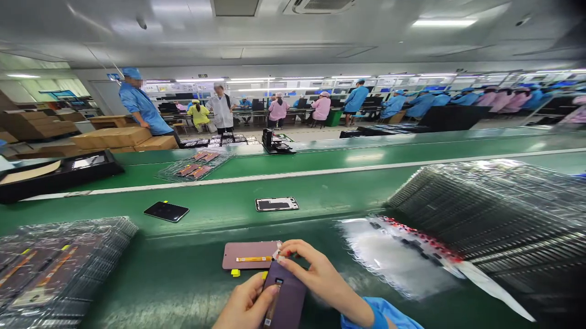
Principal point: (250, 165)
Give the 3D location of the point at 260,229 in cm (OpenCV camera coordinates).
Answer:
(3.3, 26.8, 45.5)

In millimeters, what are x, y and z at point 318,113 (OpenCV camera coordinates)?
(2028, -2034, 4254)

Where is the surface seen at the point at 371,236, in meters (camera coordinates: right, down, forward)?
(0.348, 0.269, 0.410)

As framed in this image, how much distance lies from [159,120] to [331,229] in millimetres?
2735

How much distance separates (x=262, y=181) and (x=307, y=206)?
0.248 meters

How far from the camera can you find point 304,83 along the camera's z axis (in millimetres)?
3971

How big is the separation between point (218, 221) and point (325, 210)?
38.9cm

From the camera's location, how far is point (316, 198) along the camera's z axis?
598 millimetres

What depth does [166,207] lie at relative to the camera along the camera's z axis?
0.572 metres

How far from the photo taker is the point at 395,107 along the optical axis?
4508 millimetres

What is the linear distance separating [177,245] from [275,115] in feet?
13.090

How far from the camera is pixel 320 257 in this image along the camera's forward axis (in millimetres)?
244

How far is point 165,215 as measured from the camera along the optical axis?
1.762 ft

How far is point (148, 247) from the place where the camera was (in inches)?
16.05

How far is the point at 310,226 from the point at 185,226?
0.411 metres

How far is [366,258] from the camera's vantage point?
0.371m

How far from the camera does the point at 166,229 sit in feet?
1.558

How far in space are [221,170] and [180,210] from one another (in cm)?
35.8
